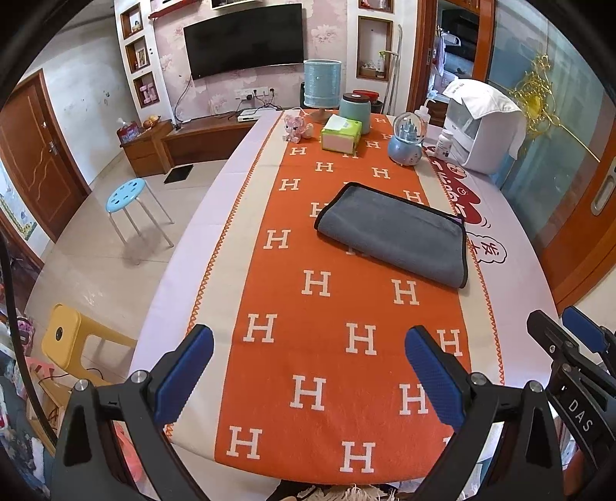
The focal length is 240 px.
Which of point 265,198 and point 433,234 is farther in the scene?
point 265,198

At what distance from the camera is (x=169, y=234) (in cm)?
152.6

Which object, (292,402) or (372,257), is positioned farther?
(372,257)

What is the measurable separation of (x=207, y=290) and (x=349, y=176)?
0.428 meters

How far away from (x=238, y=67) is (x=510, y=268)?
95.39 inches

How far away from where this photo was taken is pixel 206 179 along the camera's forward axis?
1901 millimetres

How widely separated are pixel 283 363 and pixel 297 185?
40.4cm

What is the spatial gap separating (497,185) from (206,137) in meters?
2.260

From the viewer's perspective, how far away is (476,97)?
43.4 centimetres

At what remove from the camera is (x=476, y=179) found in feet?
1.959

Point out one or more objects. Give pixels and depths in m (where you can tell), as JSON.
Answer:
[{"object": "teal jar", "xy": [355, 112], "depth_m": 0.651}, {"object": "blue stool", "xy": [127, 193], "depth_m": 1.104}, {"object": "yellow stool", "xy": [73, 343]}, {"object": "green tissue box", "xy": [342, 134], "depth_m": 0.599}, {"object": "small pink toy", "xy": [295, 129], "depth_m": 0.662}, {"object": "blue cylinder", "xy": [322, 86], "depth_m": 0.667}]

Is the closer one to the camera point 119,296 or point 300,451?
point 300,451

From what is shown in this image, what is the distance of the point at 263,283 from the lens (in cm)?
39.0

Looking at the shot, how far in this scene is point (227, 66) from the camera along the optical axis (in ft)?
5.109

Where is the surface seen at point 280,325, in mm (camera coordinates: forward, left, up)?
(346, 39, -96)

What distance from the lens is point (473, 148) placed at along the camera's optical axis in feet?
1.776

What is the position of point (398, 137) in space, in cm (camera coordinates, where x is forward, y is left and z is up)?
(56.6, -25.8, 34.7)

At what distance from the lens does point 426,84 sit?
3.780 feet
